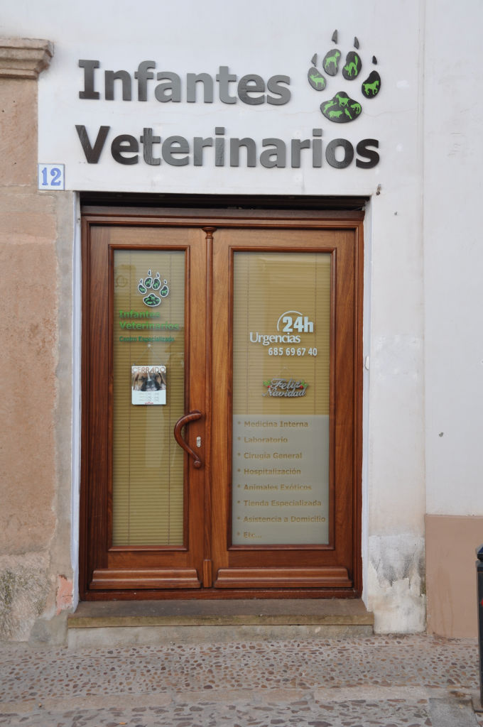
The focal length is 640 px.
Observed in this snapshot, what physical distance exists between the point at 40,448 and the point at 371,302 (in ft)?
8.50

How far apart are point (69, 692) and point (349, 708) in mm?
1674

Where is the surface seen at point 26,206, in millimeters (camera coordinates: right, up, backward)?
(-1512, 1102, -4508)

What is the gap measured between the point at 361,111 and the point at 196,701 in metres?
4.06

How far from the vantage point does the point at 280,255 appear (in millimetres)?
4941

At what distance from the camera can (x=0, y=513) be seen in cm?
450

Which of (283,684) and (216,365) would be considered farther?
(216,365)

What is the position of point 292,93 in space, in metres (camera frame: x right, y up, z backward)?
(0.36, 1.93, -4.58)

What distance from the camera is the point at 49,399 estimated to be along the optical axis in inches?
179

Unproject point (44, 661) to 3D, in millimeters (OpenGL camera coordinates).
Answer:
(-1316, -1990, -4277)

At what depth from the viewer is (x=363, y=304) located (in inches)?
191

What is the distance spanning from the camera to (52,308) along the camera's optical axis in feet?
14.9

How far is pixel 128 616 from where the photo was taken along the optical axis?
4492 millimetres

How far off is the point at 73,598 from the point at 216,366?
77.0 inches

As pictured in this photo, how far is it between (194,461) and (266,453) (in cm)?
56

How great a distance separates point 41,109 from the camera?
448 cm

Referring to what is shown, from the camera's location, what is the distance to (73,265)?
4.57 meters

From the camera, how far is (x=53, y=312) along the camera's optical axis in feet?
14.9

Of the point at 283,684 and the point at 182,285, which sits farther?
the point at 182,285

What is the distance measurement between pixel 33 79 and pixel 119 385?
2.25 m
